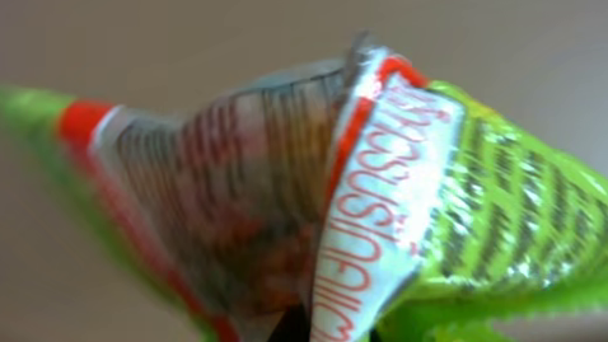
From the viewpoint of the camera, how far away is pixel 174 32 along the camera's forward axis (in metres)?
0.179

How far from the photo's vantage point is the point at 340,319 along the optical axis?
70mm

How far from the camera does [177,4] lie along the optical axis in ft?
0.566

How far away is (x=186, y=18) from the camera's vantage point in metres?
0.175
